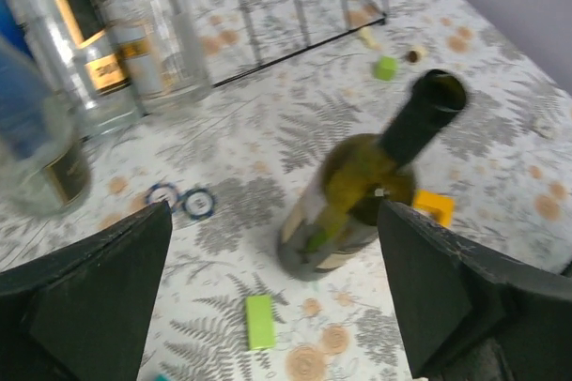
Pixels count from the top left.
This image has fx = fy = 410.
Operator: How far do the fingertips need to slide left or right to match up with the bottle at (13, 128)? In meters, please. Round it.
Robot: 0.20 meters left
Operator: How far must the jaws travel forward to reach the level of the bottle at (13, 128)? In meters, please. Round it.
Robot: Roughly 0.13 meters
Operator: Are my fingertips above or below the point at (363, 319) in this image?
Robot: Above
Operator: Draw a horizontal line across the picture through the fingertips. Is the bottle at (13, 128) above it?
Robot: Yes
